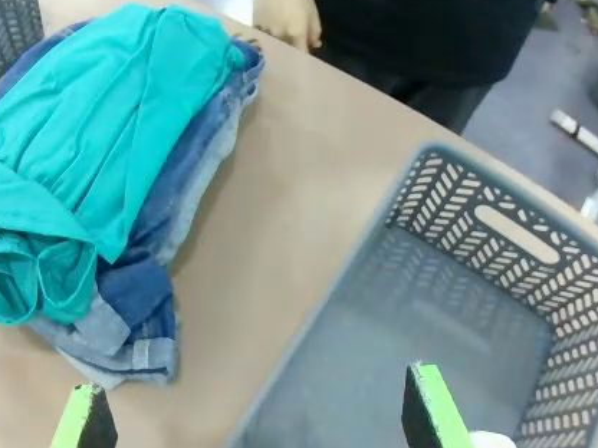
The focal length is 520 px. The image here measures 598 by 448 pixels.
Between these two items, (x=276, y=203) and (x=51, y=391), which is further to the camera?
(x=276, y=203)

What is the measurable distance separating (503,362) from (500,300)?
0.198 feet

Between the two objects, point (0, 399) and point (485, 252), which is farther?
point (485, 252)

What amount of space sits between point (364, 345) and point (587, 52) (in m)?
2.357

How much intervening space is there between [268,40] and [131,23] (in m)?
0.218

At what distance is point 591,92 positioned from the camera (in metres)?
1.992

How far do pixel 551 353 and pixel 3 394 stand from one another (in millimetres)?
493

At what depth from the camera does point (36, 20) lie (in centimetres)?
51.4

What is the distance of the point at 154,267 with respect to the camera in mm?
346

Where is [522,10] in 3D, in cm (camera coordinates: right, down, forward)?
(27.8, -26.8, 57.3)

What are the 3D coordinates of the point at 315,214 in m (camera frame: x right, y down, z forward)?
(0.015, -0.009, 0.488)

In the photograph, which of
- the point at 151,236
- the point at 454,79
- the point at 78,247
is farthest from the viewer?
the point at 454,79

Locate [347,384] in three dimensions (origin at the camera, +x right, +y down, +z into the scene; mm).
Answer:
(40, 132, 416)

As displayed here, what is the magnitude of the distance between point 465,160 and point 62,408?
1.235 feet

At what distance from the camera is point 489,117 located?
181.5cm

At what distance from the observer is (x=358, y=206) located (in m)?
0.499

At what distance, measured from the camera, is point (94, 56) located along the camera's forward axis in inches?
15.21

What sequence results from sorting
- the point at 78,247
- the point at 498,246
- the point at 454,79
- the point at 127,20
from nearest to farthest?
the point at 78,247
the point at 127,20
the point at 498,246
the point at 454,79

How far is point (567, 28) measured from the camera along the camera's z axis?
2206 millimetres

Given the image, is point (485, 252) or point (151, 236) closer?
point (151, 236)

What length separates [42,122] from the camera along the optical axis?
0.358 metres

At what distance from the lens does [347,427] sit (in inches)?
15.73

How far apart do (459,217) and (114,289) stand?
0.287 m
